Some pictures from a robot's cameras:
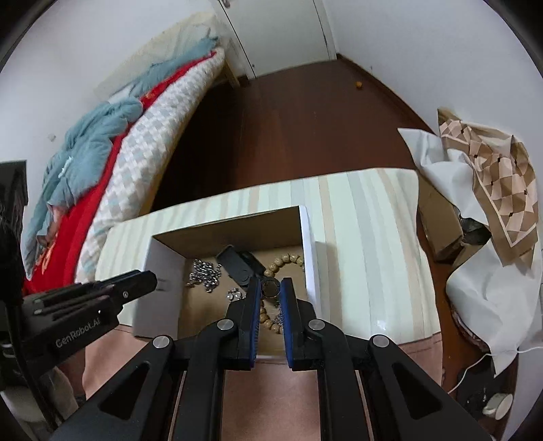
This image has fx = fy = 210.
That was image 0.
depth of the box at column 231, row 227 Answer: The camera sees the box at column 231, row 227 at a depth of 20.0 cm.
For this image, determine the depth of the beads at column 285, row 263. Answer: The beads at column 285, row 263 are at a depth of 22.7 cm.
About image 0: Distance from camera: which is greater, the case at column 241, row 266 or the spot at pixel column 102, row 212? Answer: Comparing the case at column 241, row 266 with the spot at pixel column 102, row 212, the object at greater depth is the spot at pixel column 102, row 212.
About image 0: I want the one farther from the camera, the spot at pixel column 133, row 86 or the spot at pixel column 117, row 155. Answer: Of the two, the spot at pixel column 133, row 86 and the spot at pixel column 117, row 155, the farther is the spot at pixel column 133, row 86.
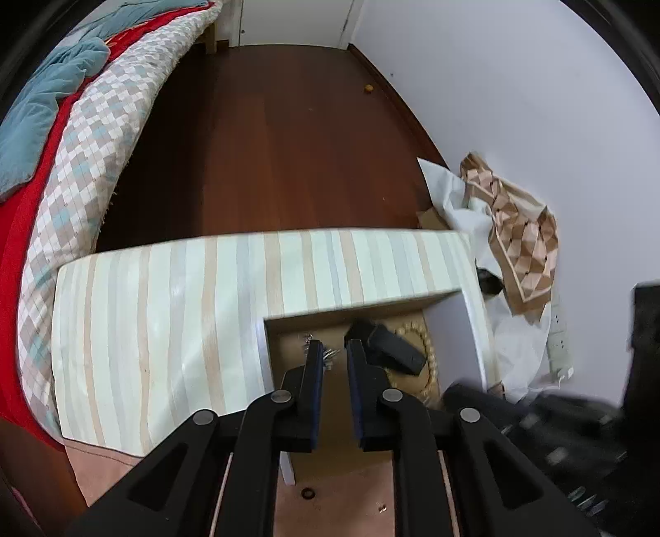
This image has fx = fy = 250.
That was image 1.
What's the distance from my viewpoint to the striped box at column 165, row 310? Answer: The striped box at column 165, row 310 appears at a camera distance of 20.8 cm.
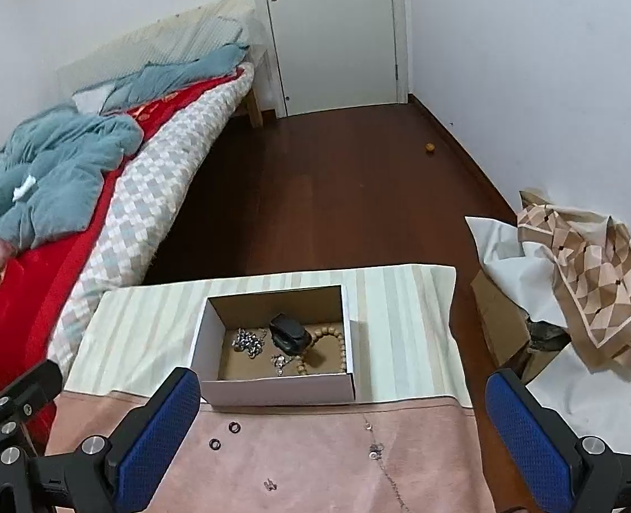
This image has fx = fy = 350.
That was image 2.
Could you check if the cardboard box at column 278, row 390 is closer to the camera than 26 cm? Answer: no
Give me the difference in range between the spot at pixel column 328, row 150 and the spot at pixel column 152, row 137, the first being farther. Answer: With the spot at pixel column 152, row 137 set to zero depth, the spot at pixel column 328, row 150 sits at 74.2 cm.
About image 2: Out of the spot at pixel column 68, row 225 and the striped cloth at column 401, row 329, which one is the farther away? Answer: Of the spot at pixel column 68, row 225 and the striped cloth at column 401, row 329, the one sitting further away is the spot at pixel column 68, row 225.
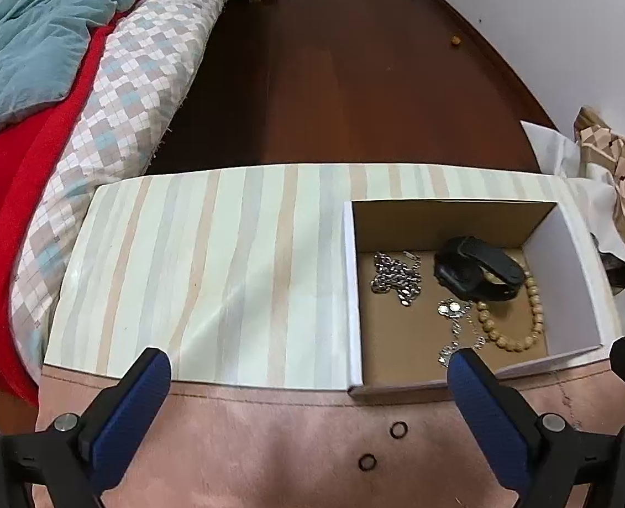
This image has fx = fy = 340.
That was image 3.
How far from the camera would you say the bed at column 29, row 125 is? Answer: From the lens, the bed at column 29, row 125 is about 34.6 cm away.
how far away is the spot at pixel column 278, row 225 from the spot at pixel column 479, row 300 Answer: From the spot at pixel column 479, row 300 to the spot at pixel column 278, row 225 it is 18.4 cm.
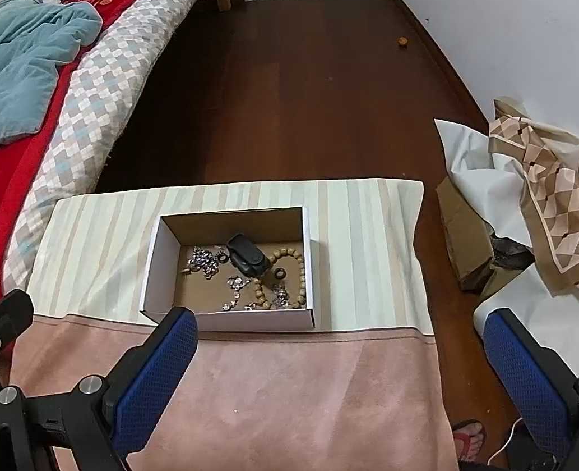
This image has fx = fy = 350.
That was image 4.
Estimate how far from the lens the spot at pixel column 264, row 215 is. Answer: The spot at pixel column 264, row 215 appears at a camera distance of 39.3 cm.
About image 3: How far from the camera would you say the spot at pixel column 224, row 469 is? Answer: The estimated depth of the spot at pixel column 224, row 469 from the camera is 20.5 cm.
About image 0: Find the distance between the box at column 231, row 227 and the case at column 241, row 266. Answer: The estimated distance from the case at column 241, row 266 to the box at column 231, row 227 is 4.1 cm.
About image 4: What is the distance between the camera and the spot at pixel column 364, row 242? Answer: The estimated depth of the spot at pixel column 364, row 242 from the camera is 43.1 cm.
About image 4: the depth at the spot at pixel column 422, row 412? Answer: From the lens, the spot at pixel column 422, row 412 is about 31.7 cm away.
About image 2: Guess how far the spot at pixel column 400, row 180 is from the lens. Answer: The distance between the lens and the spot at pixel column 400, row 180 is 150.0 cm.
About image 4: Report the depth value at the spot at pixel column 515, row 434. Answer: The image puts the spot at pixel column 515, row 434 at a depth of 59.0 cm.
